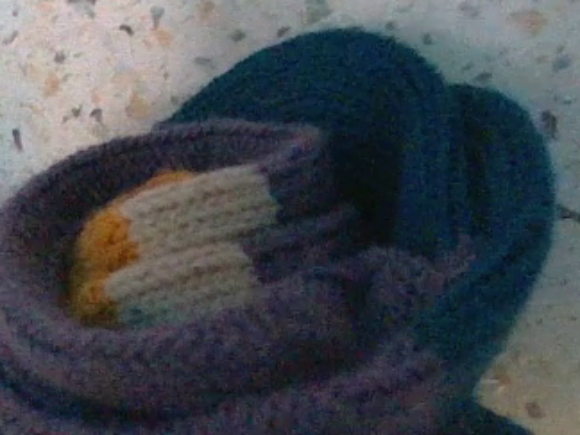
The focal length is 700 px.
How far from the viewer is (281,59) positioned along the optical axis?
84mm

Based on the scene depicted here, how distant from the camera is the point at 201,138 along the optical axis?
0.080m

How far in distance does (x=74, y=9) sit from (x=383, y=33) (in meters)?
0.047

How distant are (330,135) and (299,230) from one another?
0.49 inches

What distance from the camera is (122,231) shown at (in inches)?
2.83

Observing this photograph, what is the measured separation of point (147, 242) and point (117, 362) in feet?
0.058

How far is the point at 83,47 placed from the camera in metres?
0.102

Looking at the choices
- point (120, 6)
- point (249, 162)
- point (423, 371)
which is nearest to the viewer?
point (423, 371)

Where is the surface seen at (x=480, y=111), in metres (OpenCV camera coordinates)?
(0.020, -0.011, 0.077)

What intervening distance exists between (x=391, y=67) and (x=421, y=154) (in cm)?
1.2

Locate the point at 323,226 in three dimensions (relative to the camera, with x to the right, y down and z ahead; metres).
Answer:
(0.003, 0.001, 0.074)

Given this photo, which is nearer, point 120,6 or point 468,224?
point 468,224

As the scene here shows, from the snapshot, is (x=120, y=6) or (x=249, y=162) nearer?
(x=249, y=162)

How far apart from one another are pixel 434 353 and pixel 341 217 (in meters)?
0.022

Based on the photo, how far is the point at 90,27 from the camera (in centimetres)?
10.0

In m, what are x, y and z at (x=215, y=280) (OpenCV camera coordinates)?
(-0.008, 0.006, 0.070)

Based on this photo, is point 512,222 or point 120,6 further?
point 120,6

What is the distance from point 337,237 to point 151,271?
0.020 meters

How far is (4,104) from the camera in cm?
11.1

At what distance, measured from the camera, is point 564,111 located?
77mm

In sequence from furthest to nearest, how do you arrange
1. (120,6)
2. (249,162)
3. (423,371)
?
1. (120,6)
2. (249,162)
3. (423,371)

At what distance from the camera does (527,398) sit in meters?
0.087

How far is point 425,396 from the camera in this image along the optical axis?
5.6 centimetres
